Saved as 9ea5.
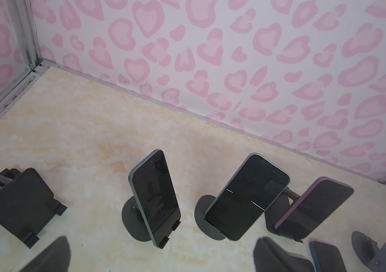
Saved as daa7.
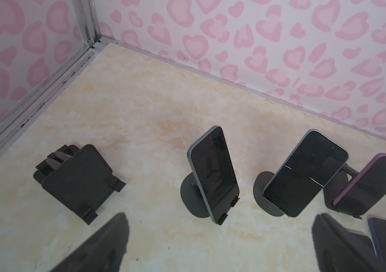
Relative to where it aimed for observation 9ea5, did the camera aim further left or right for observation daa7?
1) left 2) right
1

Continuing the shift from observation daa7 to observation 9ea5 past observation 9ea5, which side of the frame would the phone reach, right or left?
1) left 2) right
1

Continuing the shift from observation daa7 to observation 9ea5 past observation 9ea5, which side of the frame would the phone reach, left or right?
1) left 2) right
1

